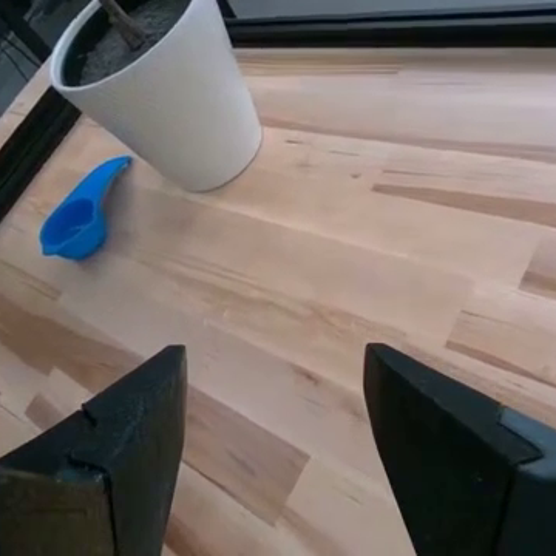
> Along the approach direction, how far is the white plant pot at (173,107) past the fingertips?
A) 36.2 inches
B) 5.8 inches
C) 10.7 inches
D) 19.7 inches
C)
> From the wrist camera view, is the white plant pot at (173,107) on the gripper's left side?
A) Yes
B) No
A)
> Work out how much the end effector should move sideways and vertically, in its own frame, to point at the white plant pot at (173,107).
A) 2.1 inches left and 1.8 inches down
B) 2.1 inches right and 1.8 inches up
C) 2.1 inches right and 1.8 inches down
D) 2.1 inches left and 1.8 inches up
D)
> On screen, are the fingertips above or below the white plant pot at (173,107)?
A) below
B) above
A)
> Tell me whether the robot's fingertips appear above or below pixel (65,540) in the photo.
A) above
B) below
A)
